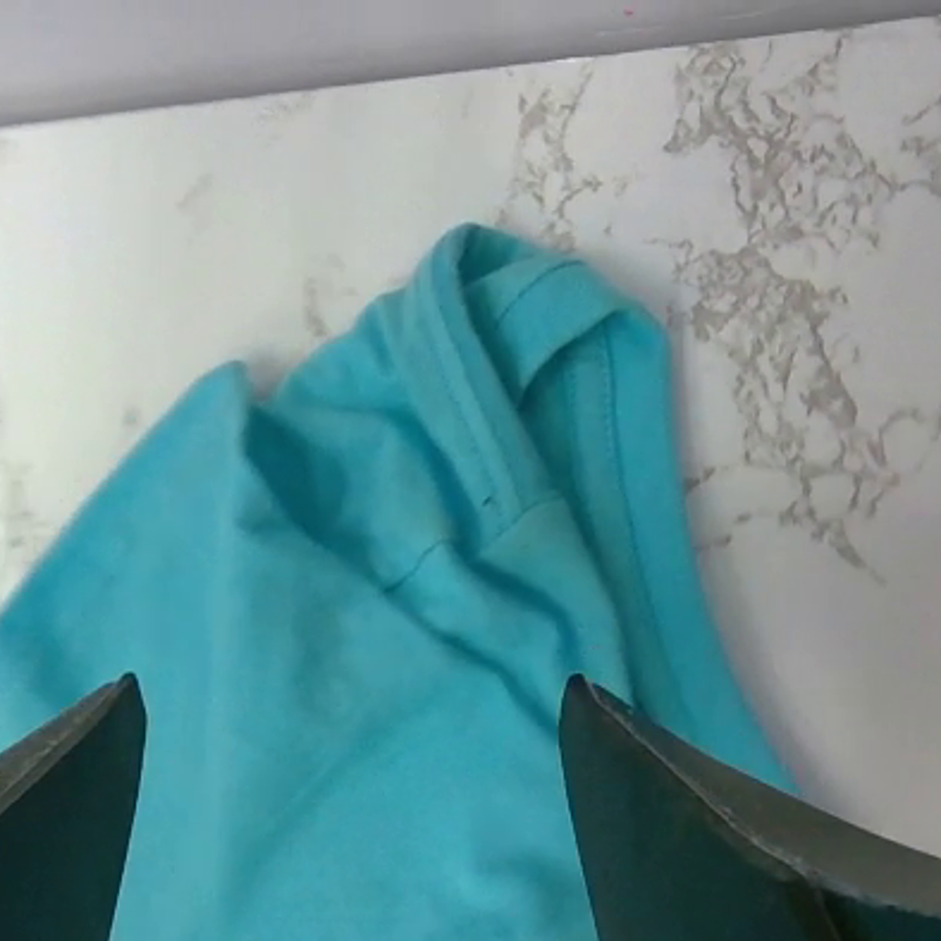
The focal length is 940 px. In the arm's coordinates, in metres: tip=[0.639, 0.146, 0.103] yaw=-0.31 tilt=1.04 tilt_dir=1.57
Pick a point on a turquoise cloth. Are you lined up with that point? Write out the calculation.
Turquoise cloth: pixel (352, 574)
Spot straight below the gripper: (489, 695)
Offset right in the image ≈ -0.031 m
Offset up in the image ≈ 0.028 m
Image right, in the arm's axes = (cos(yaw), sin(yaw)) = (cos(-0.31), sin(-0.31)) = (0.952, -0.305)
Image up, in the arm's axes = (-sin(yaw), cos(yaw)) = (0.305, 0.952)
Move = offset right × image right + offset up × image up = -0.031 × (0.952, -0.305) + 0.028 × (0.305, 0.952) = (-0.021, 0.036) m
Target = tip + move = (0.639, 0.146) + (-0.021, 0.036) = (0.618, 0.182) m
Length of the move = √((-0.021)² + 0.036²) = 0.042 m
Lined up (within 0.02 m)? 0.042 ≥ 0.02, so no
